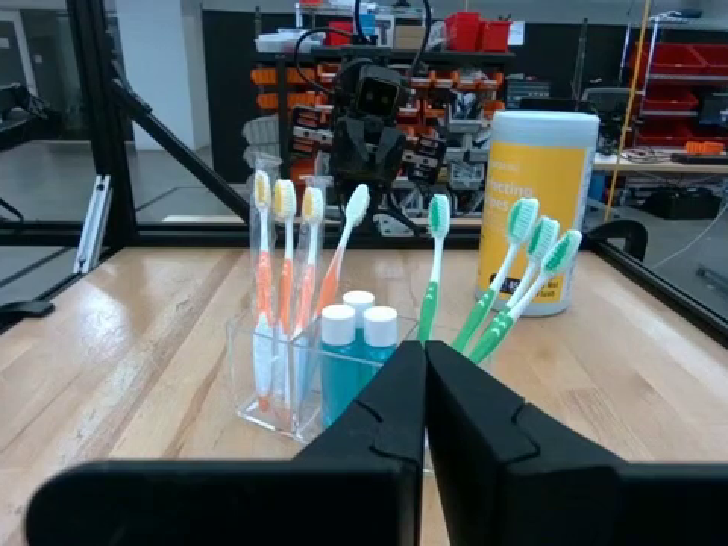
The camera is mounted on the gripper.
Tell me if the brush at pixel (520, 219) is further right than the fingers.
yes
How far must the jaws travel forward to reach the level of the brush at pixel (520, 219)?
Roughly 21.4 cm.
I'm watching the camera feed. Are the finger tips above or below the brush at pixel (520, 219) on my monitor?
Below.
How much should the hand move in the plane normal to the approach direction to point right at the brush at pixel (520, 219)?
Right by 8.5 cm, down by 2.2 cm.
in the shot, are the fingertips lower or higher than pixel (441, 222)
Lower.
